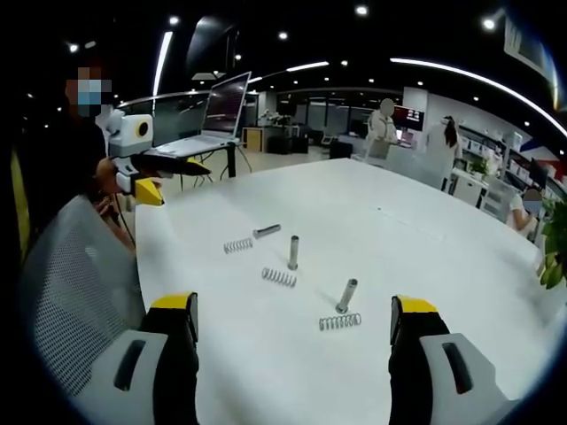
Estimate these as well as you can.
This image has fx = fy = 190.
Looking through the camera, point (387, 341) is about 17.5 cm away.
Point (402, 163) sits 112.8 cm from the camera.
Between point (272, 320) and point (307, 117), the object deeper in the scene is point (307, 117).
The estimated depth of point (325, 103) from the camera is 514.9 cm.
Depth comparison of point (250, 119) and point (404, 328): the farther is point (250, 119).
